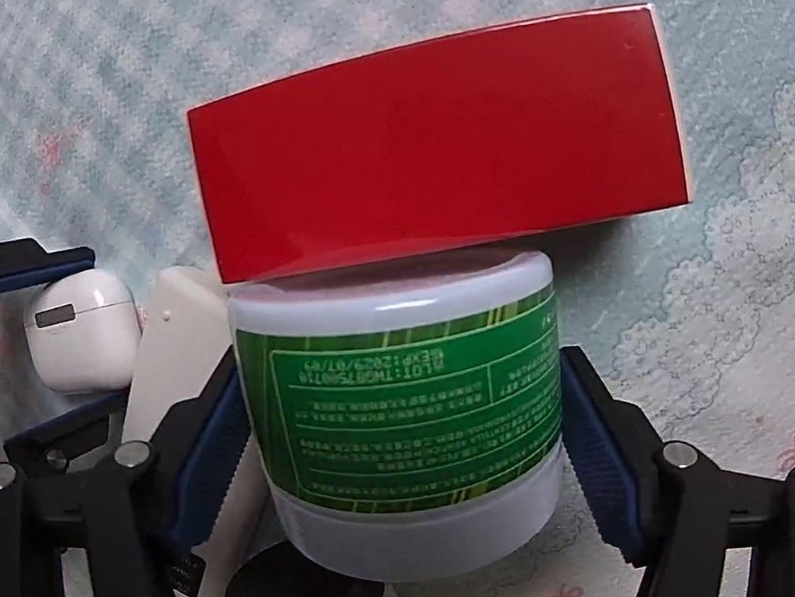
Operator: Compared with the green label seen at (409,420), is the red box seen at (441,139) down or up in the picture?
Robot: up
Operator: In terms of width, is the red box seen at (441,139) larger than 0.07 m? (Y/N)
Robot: N
